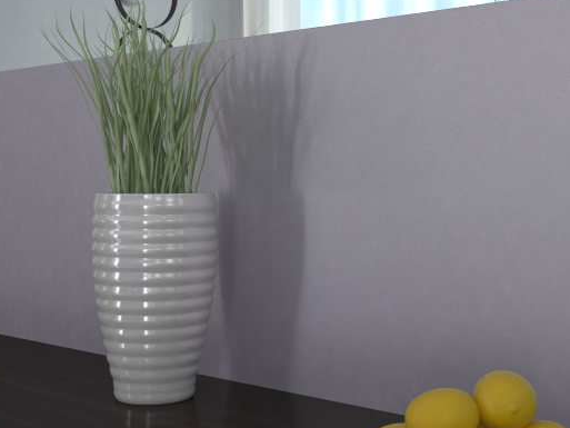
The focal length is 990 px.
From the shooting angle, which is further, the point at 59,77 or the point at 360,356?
the point at 59,77

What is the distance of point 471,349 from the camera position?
1036 mm

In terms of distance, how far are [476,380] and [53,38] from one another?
435 cm

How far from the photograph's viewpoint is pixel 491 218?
3.32 feet

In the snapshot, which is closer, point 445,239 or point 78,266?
point 445,239

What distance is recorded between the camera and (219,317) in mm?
1323

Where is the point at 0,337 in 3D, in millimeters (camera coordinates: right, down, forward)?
(-469, 202, 1690)

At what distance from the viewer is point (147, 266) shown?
114 cm

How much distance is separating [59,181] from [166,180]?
19.2 inches

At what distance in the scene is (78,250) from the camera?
5.11ft

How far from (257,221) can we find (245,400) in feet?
0.74

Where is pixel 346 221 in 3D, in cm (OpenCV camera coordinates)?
(7, 1, 116)

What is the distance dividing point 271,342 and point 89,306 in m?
0.40

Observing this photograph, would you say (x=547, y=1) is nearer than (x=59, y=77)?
Yes

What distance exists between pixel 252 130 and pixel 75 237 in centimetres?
43

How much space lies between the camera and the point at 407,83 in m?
1.09

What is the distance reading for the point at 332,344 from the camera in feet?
3.87

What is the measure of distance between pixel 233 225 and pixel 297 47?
0.25 meters

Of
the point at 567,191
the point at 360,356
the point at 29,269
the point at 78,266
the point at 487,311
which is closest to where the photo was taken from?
the point at 567,191

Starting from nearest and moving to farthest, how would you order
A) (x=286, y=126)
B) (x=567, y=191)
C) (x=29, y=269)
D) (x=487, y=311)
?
1. (x=567, y=191)
2. (x=487, y=311)
3. (x=286, y=126)
4. (x=29, y=269)

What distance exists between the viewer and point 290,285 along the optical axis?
4.03ft

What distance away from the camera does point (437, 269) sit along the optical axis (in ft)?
3.50

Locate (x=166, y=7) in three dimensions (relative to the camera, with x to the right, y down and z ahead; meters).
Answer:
(-0.66, -1.16, 5.51)
